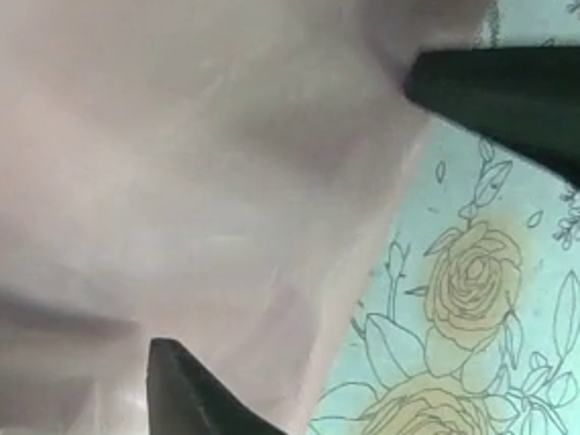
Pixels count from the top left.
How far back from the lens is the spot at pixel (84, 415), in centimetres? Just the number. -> 15.7
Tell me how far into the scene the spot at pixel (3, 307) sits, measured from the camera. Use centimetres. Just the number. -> 14.4
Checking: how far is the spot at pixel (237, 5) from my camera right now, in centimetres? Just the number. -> 15.8
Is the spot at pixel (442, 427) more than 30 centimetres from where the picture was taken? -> No.
